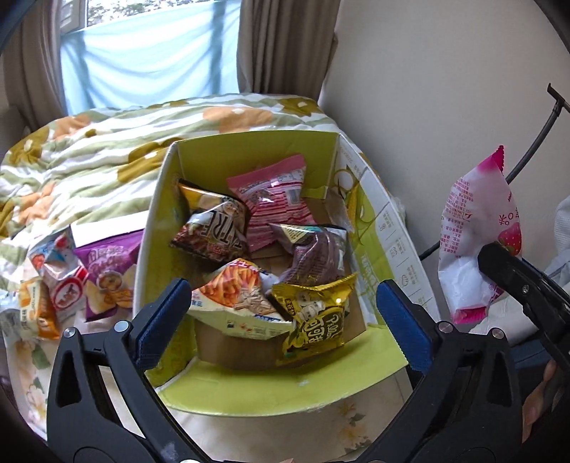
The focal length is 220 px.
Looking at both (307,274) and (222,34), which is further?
(222,34)

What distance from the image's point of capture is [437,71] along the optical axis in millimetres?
450

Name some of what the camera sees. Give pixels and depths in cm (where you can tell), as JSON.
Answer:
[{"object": "purple chip bag", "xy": [109, 278], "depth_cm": 18.3}, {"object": "red-and-white packet", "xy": [61, 276]}, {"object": "gold packet", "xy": [317, 317], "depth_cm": 19.3}, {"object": "orange packet", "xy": [38, 313]}, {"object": "green cardboard box", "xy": [271, 395]}]

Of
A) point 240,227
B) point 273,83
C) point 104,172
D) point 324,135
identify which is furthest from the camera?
point 273,83

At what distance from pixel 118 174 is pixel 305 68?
1.14 metres

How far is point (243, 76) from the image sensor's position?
1.04m

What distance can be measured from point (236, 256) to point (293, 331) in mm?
122

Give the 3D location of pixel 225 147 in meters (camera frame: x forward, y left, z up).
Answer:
(0.289, 0.082, 0.099)

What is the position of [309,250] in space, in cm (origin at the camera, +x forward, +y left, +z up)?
(23.5, -2.6, -3.5)

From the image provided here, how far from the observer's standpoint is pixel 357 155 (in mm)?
280

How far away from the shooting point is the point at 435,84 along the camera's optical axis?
0.48 meters

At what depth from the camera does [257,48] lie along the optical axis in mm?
918

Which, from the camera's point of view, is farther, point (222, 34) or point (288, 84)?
point (288, 84)

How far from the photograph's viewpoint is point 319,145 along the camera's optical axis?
317 millimetres

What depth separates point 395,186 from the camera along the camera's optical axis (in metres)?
0.80

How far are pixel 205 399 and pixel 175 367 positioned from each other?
0.06 m

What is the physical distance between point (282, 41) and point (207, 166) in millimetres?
1107

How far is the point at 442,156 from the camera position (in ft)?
1.79
